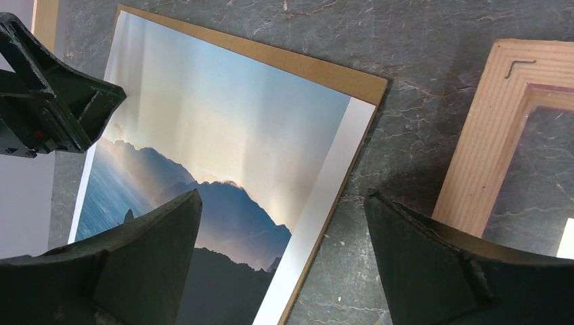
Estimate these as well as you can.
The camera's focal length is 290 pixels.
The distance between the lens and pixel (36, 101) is 20.3 cm.
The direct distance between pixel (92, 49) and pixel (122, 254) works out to 36.5 cm.
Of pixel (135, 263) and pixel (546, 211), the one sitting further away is pixel (546, 211).
